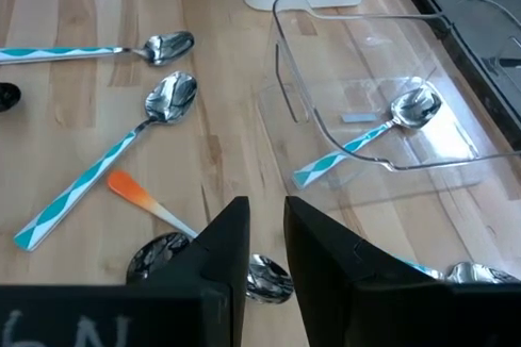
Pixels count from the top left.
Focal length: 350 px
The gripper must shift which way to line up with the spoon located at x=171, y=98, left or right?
Left.
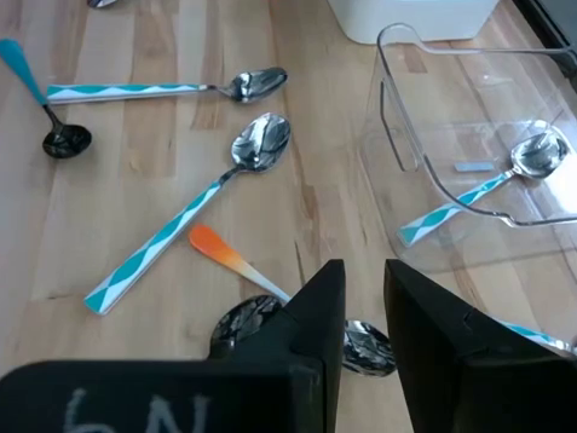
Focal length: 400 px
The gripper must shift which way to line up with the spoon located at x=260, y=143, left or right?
Left.
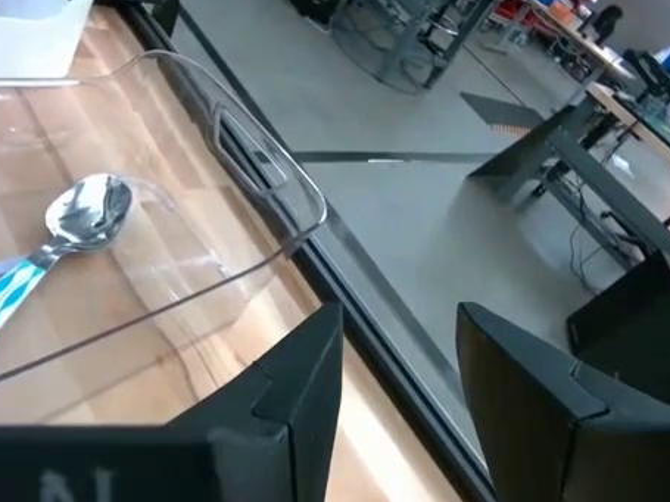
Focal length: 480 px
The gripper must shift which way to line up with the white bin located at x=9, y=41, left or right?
Left.
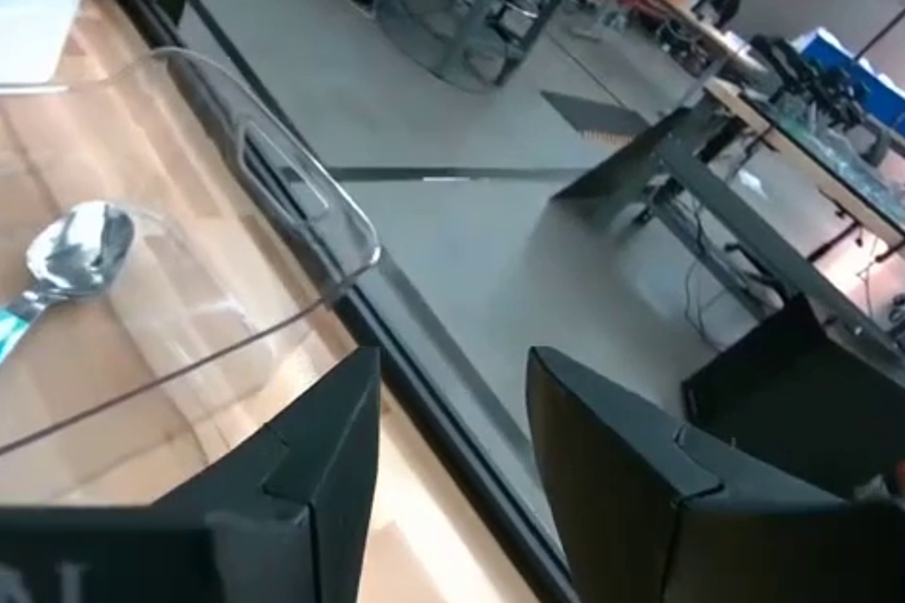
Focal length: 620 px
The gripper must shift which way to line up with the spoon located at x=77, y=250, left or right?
Left.
